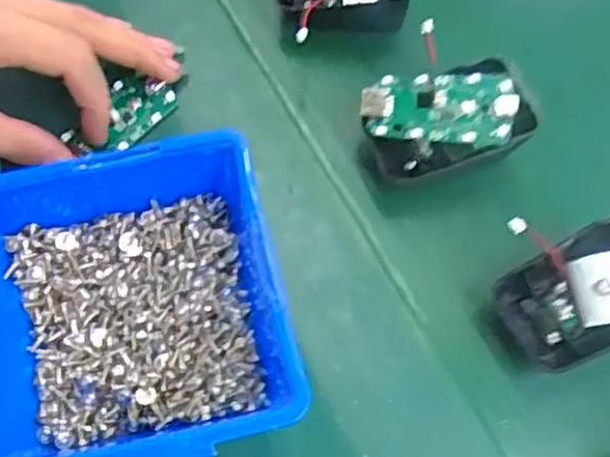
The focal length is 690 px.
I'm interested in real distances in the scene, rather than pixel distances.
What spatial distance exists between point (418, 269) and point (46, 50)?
0.20 metres

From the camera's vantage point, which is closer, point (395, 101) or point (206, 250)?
point (206, 250)

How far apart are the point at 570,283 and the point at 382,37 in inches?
6.06

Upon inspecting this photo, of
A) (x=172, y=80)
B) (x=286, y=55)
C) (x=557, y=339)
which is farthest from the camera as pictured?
(x=286, y=55)

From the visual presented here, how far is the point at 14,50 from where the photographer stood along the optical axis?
27.4 cm

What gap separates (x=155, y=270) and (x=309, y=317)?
69mm

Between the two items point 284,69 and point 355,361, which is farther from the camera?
point 284,69

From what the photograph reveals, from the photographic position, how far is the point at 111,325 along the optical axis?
285 mm

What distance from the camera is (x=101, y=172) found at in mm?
263

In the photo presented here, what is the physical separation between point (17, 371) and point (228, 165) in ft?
0.39

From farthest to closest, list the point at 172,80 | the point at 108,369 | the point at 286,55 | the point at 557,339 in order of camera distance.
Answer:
the point at 286,55, the point at 172,80, the point at 557,339, the point at 108,369

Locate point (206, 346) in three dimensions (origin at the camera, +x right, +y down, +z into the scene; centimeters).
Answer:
(-4.0, 4.8, 28.1)

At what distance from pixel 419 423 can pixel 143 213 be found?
140 mm

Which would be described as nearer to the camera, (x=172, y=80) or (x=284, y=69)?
(x=172, y=80)

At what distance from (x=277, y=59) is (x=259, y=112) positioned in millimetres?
62

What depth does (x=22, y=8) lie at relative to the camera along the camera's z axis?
0.915ft

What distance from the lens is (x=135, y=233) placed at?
0.29 metres

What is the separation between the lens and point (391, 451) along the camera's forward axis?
285 mm

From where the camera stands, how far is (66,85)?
0.29m

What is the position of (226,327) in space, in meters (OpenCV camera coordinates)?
(-0.032, 0.040, 0.279)

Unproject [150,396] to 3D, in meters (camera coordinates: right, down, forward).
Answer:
(-0.062, 0.067, 0.275)

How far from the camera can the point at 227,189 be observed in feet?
0.93

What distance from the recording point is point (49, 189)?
264 millimetres
